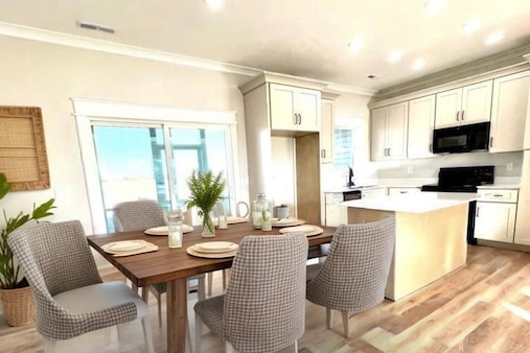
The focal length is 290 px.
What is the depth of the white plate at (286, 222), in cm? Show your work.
Opposite edges: (271, 222), (304, 221)
Physical size ≈ 25.6 cm
Apparent size = √((304 - 271)² + (222 - 221)²) = 33 px
Distance from the camera = focal length · physical size / apparent size = 290 · 25.6 / 33 = 225.0 cm
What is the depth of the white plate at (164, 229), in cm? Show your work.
Opposite edges: (144, 231), (193, 228)
Physical size ≈ 36.9 cm
Apparent size = √((193 - 144)² + (231 - 228)²) = 49 px
Distance from the camera = focal length · physical size / apparent size = 290 · 36.9 / 49 = 218.4 cm
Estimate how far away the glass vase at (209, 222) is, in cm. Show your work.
Opposite edges: (211, 211), (212, 237)
Physical size ≈ 17.3 cm
Apparent size = √((212 - 211)² + (237 - 211)²) = 26 px
Distance from the camera = focal length · physical size / apparent size = 290 · 17.3 / 26 = 193.0 cm
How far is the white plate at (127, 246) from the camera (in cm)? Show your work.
Opposite edges: (102, 247), (147, 243)
Physical size ≈ 25.6 cm
Apparent size = √((147 - 102)² + (247 - 243)²) = 45 px
Distance from the camera = focal length · physical size / apparent size = 290 · 25.6 / 45 = 165.0 cm
